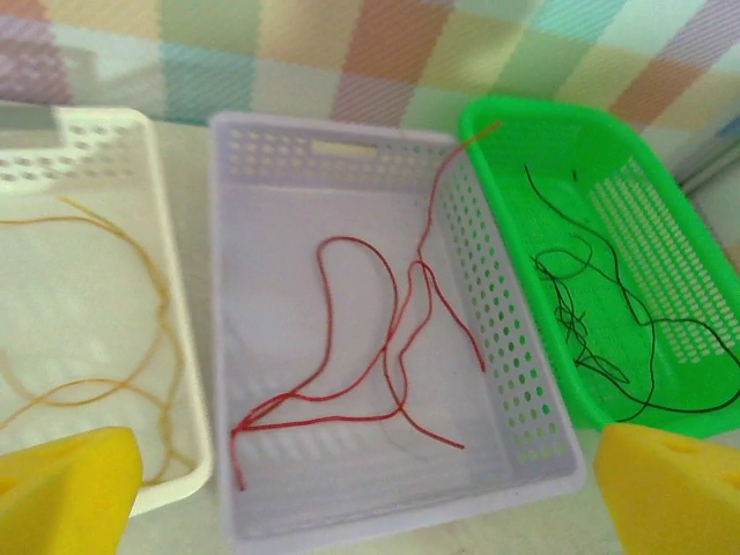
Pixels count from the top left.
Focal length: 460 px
Q1. Would a 70 cm advance of the TCP along its approach vector fall short of the white slotted plastic basket at <296, 182>?
(A) Yes
(B) No
A1. (B) No

Q2. Tell me the sideways offset of the white slotted plastic basket at <296, 182> relative to the end effector.
(A) 7 cm left
(B) 7 cm right
A2. (A) 7 cm left

